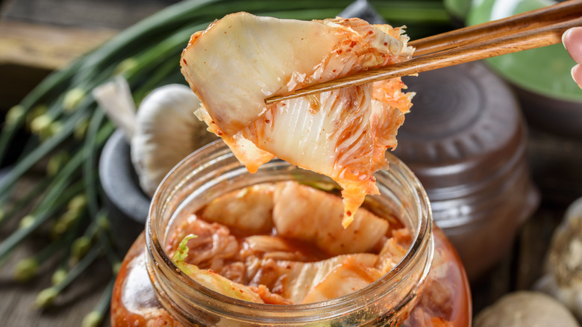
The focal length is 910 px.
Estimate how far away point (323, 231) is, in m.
0.304
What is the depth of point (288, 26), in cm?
25.3
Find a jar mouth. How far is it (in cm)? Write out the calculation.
Location: (356, 296)
Opposite edges: (148, 216), (432, 249)
Size in the image = sqrt((432 - 148)**2 + (249 - 216)**2) = 286 px
Physical size ~ 8.5 cm
Depth = focal length * physical size / size in the image = 910 * 8.5 / 286 = 27.0 cm
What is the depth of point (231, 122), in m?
0.259
